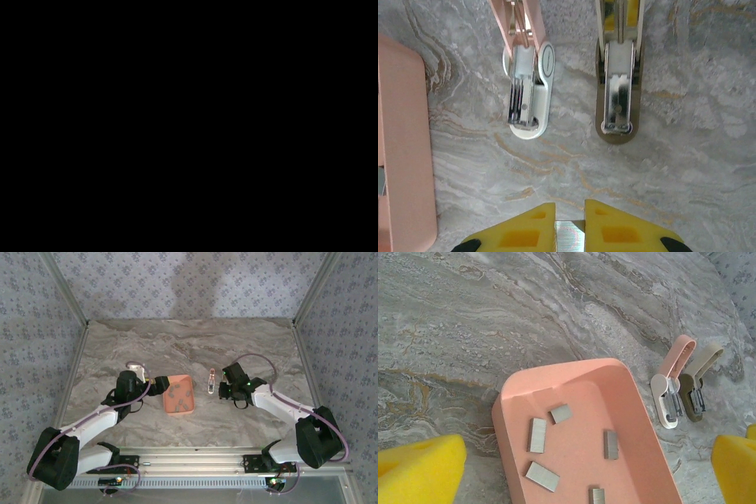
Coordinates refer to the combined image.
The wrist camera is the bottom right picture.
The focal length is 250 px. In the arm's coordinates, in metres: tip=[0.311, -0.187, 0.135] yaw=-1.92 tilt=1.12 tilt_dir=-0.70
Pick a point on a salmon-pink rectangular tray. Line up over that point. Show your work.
Salmon-pink rectangular tray: at (575, 393)
Spot straight below the gripper: (509, 472)
Offset right in the image ~ 0.066 m
Offset up in the image ~ 0.079 m
Image right, in the arm's axes = (cos(yaw), sin(yaw)) = (cos(-1.92), sin(-1.92)) = (-0.342, -0.940)
Image up, in the arm's axes = (-sin(yaw), cos(yaw)) = (0.940, -0.342)
Move = offset right * image right + offset up * image up = 0.066 * (-0.342, -0.940) + 0.079 * (0.940, -0.342) = (0.052, -0.089) m
New position = tip + move = (0.311, -0.187) + (0.052, -0.089) = (0.363, -0.276) m
Distance to move = sqrt(0.052**2 + (-0.089)**2) = 0.103 m
Already lined up (within 0.02 m)? 0.103 >= 0.02, so no
